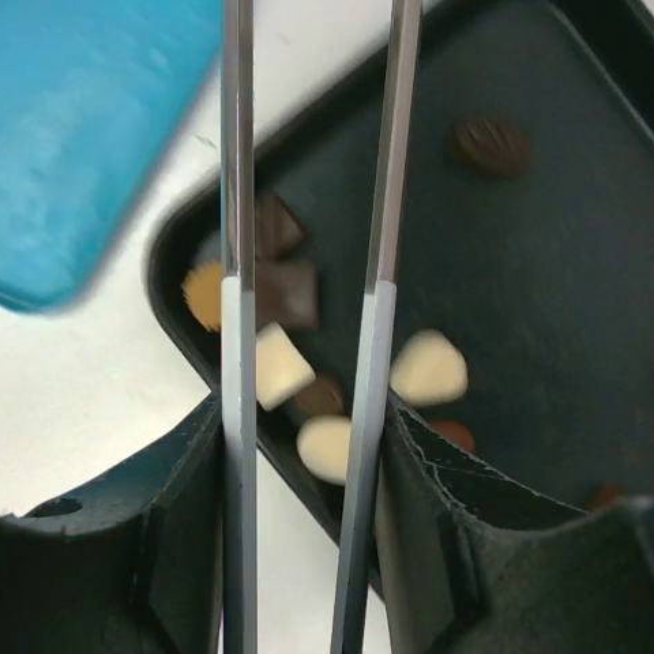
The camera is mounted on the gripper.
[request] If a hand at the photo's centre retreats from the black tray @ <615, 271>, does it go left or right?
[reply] Left.
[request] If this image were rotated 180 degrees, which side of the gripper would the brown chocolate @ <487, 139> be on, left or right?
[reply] Left.
